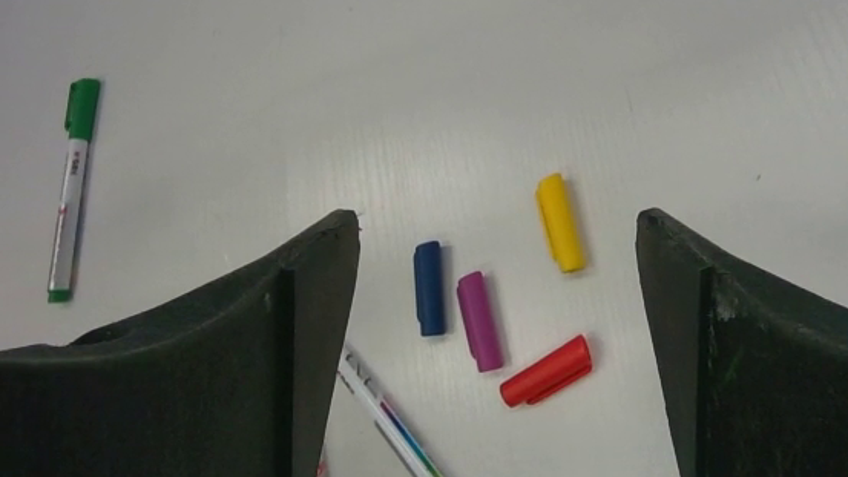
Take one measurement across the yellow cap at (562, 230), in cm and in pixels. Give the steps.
Real size ≈ 4.2 cm
Opposite edges: (548, 175), (573, 272)
Apparent size = √((573 - 548)² + (272 - 175)²) = 100 px
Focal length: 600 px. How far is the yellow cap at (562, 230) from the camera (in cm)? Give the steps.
Distance = focal length · real size / apparent size = 600 · 4.2 / 100 = 25.2 cm
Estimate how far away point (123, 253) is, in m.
0.35
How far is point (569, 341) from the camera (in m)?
0.24
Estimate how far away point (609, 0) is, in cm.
28.1
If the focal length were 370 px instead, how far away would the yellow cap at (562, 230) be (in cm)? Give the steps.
Distance = focal length · real size / apparent size = 370 · 4.2 / 100 = 15.5 cm
